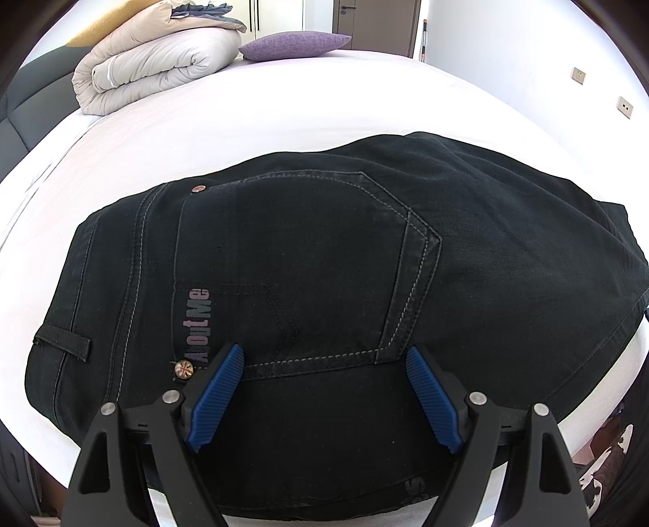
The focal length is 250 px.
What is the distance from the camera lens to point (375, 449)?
7.9cm

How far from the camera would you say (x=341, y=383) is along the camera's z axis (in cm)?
9.2

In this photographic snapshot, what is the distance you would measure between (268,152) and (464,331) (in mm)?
228

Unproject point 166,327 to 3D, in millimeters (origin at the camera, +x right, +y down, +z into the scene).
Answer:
(-74, 22, 98)

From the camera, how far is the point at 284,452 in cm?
7.8

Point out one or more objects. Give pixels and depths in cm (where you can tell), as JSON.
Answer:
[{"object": "grey headboard", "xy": [33, 109]}, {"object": "purple pillow", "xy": [291, 43]}, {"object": "white bed", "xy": [284, 118], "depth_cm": 27.5}, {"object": "rolled beige duvet", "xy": [158, 60]}]

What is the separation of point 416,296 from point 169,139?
369mm

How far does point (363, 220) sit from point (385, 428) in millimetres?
92

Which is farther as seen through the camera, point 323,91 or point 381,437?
point 323,91

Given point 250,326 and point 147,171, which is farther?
point 147,171

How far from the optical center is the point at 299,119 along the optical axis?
27.0 cm

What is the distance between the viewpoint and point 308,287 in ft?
0.347

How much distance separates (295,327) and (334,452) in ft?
0.173

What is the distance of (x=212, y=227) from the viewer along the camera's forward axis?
0.114 m

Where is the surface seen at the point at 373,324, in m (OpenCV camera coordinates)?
(0.019, 0.018, 0.101)

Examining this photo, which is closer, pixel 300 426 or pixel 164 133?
pixel 300 426

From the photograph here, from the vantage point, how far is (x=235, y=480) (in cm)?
6.9

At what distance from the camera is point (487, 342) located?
3.81 inches
